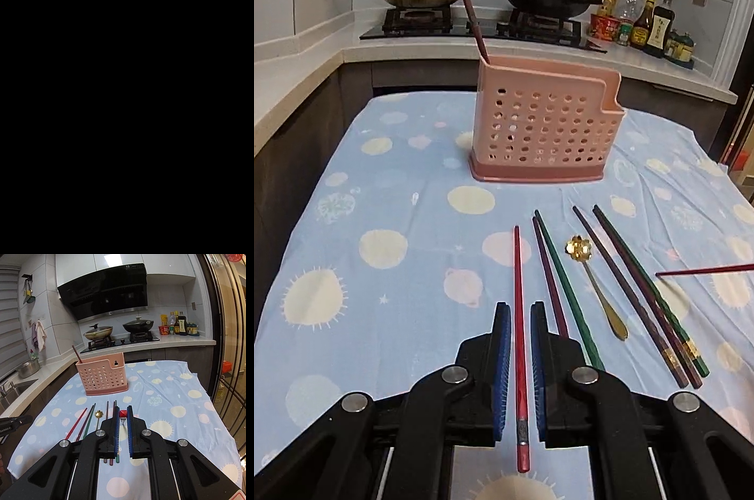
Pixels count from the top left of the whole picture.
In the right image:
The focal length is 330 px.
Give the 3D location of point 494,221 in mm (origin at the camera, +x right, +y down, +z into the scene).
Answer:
(-10, -31, 350)

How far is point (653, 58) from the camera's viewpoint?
1.008 metres

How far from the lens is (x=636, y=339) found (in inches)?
10.51

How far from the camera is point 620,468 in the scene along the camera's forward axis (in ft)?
0.160

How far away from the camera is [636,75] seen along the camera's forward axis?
0.822 m

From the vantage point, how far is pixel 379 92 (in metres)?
0.778

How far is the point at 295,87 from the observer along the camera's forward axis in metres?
0.449

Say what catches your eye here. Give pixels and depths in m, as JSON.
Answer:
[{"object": "blue dotted cloth", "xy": [413, 210], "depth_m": 0.345}, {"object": "red chopstick", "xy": [518, 285], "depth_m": 0.288}, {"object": "pink caddy", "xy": [546, 130], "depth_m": 0.361}, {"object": "gold spoon", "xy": [597, 288], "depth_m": 0.302}]

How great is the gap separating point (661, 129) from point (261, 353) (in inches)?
29.77

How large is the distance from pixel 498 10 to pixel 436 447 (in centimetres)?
145.0

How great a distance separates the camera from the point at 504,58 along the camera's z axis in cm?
33.8

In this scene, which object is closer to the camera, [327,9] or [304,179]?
[304,179]

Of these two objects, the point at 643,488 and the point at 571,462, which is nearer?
the point at 643,488

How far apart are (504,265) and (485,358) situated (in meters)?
0.218

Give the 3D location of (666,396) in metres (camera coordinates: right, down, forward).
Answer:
(0.132, 0.124, 0.229)

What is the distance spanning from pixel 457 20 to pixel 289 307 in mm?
1159

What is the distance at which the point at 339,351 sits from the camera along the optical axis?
0.746 ft

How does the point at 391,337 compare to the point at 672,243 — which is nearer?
the point at 391,337
